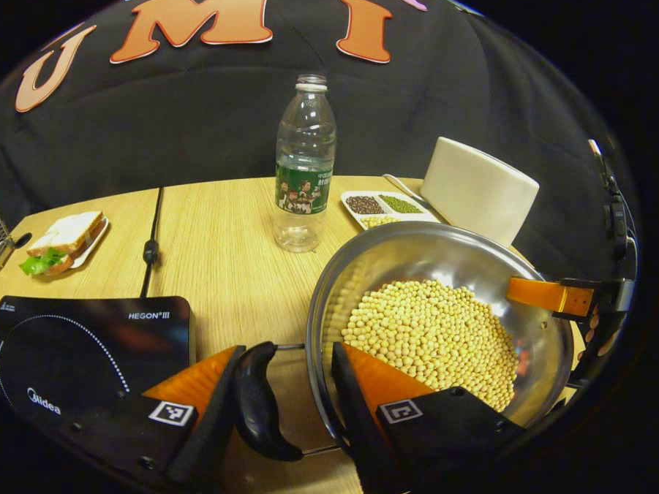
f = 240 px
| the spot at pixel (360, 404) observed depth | 7.8 centimeters |
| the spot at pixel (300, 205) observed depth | 24.2 centimeters |
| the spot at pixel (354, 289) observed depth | 20.4 centimeters |
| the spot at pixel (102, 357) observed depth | 8.1 centimeters |
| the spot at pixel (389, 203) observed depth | 40.3 centimeters |
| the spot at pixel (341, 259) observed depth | 16.6 centimeters |
